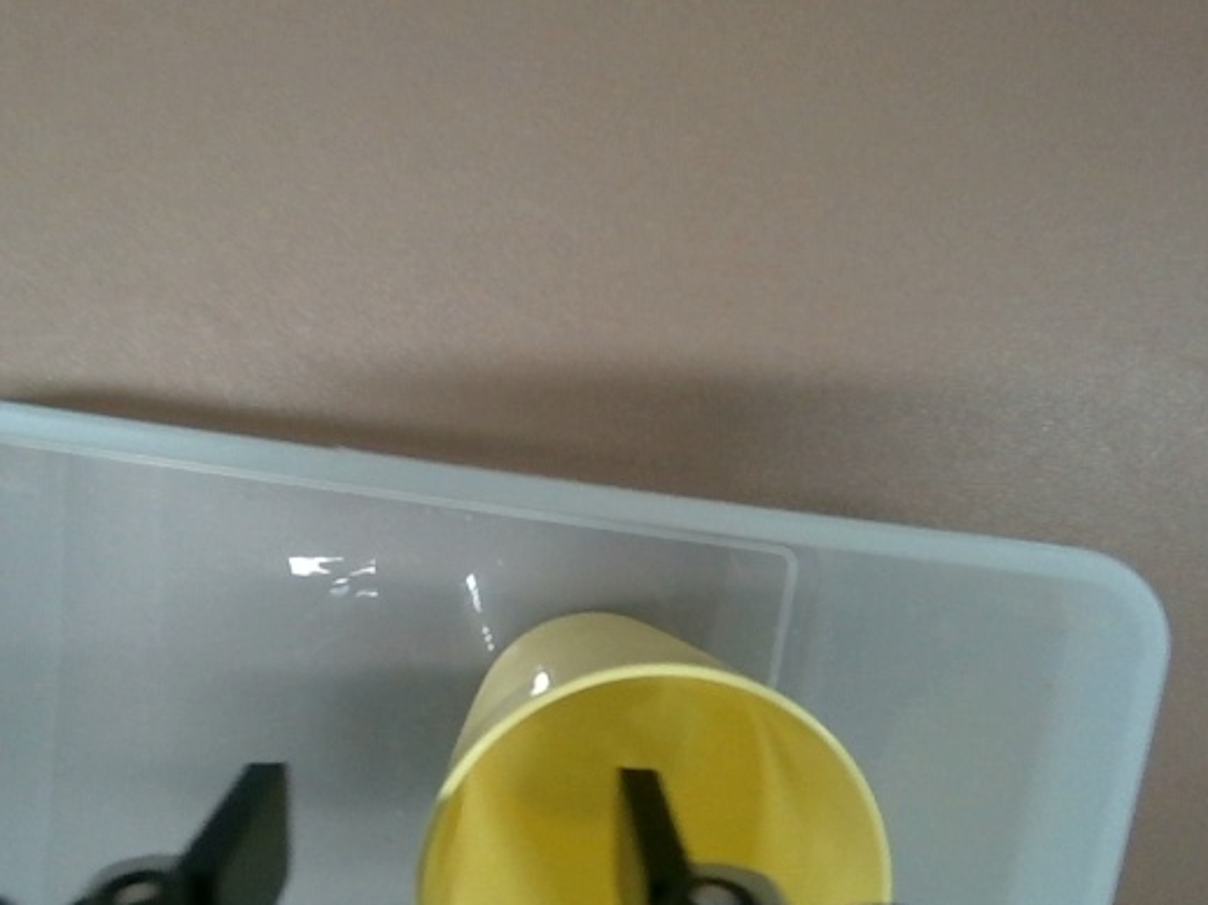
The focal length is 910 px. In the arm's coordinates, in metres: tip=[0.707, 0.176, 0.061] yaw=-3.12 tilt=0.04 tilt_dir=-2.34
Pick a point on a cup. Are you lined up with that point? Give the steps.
Cup: pixel (691, 749)
Where the gripper would land: (452, 844)
Error right in the picture ≈ 0.055 m
Error up in the picture ≈ 0.001 m
Picture right, in the arm's axes = (cos(yaw), sin(yaw)) = (cos(-3.12), sin(-3.12)) = (-1.000, -0.022)
Picture up, in the arm's axes = (-sin(yaw), cos(yaw)) = (0.022, -1.000)
Move = error right * picture right + error up * picture up = 0.055 * (-1.000, -0.022) + 0.001 * (0.022, -1.000) = (-0.055, -0.002) m
Target = tip + move = (0.707, 0.176) + (-0.055, -0.002) = (0.652, 0.174) m
Distance to move = sqrt((-0.055)^2 + (-0.002)^2) = 0.055 m
Lined up (within 0.02 m)? 0.055 >= 0.02, so no
